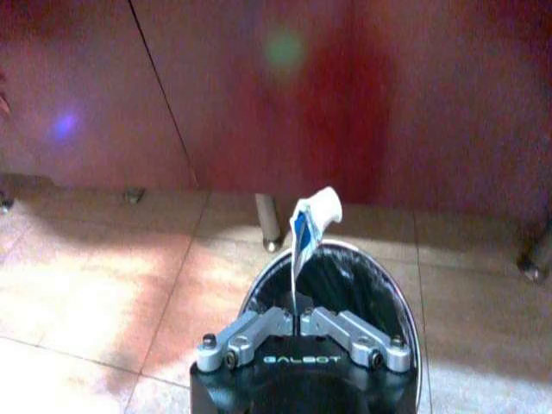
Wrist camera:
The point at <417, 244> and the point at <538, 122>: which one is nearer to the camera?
the point at <538, 122>
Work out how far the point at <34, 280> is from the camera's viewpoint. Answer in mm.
approx. 837mm
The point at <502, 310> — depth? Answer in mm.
approx. 606mm
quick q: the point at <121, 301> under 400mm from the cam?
no
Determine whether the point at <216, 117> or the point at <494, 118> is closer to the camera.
the point at <494, 118>
